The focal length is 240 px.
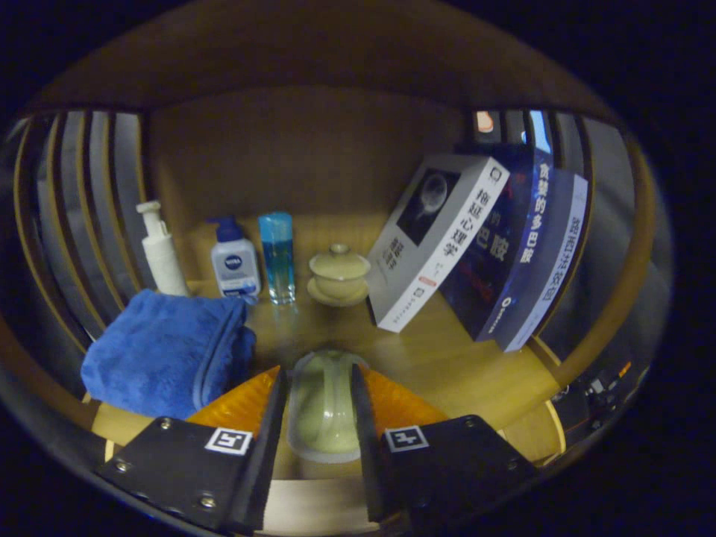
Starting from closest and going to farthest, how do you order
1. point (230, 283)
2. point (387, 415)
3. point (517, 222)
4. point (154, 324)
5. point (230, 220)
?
point (387, 415) < point (154, 324) < point (517, 222) < point (230, 220) < point (230, 283)

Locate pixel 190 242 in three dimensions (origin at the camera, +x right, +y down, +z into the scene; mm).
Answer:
(-272, -54, 333)

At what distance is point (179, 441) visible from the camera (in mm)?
42

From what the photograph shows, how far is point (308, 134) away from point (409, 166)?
0.169 m

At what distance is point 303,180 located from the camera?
336 mm

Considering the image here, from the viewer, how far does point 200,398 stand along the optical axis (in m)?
0.126

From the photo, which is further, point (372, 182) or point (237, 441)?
point (372, 182)

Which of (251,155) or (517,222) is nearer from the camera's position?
(517,222)

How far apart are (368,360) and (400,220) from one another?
23.0cm

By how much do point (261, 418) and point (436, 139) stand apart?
0.455m

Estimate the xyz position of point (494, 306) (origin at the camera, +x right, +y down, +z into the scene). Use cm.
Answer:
(16.2, 4.9, 25.3)

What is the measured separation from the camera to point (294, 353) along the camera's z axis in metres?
0.252

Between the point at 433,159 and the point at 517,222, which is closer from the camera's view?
the point at 517,222

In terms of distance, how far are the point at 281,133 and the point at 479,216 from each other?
0.289 m

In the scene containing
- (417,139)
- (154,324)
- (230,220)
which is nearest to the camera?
(154,324)

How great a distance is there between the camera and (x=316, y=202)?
35.9cm

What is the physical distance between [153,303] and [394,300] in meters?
0.288

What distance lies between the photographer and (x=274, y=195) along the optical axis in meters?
0.337

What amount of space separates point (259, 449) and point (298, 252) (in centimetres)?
35.7

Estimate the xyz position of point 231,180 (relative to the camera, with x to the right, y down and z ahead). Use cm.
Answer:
(-18.1, -15.3, 30.5)

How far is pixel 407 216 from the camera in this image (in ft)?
1.106

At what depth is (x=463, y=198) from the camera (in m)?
0.226

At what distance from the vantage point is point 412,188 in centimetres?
35.6
